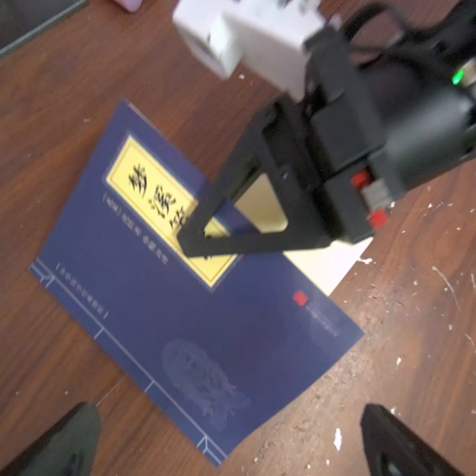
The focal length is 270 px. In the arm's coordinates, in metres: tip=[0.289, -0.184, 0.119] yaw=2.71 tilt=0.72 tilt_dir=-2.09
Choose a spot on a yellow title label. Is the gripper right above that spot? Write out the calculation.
Yellow title label: at (154, 193)
Going straight down, the gripper lands at: (221, 369)
Gap right in the picture ≈ -0.042 m
Gap up in the picture ≈ 0.095 m
Picture right, in the arm's axes = (cos(yaw), sin(yaw)) = (cos(2.71), sin(2.71)) = (-0.908, 0.418)
Picture up, in the arm's axes = (-sin(yaw), cos(yaw)) = (-0.418, -0.908)
Move = gap right × picture right + gap up × picture up = -0.042 × (-0.908, 0.418) + 0.095 × (-0.418, -0.908) = (-0.002, -0.104) m
Goal = tip + move = (0.289, -0.184) + (-0.002, -0.104) = (0.287, -0.288) m
Distance to move = √((-0.002)² + (-0.104)²) = 0.104 m
Lined up (within 0.02 m)? 0.104 ≥ 0.02, so no
